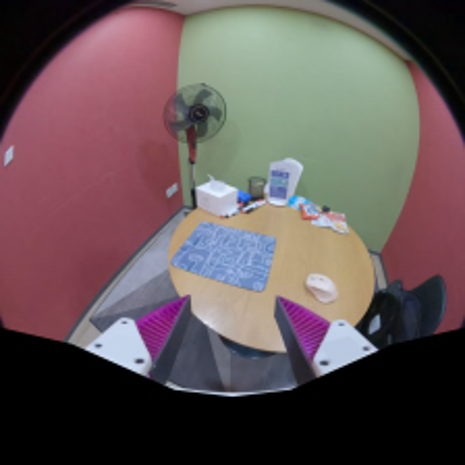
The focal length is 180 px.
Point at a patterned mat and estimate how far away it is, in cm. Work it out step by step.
Location: (227, 254)
Edge pixels: (183, 244), (268, 265)
Size in the image = √((268 - 183)² + (265 - 244)²) = 88 px
True size ≈ 29.4 cm
Distance = focal length × true size / size in the image = 180 × 29.4 / 88 = 60.1 cm
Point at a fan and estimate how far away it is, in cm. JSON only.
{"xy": [196, 117], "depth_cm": 98.5}
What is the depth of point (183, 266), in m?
0.537
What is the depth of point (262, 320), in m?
0.411
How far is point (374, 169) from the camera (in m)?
1.168
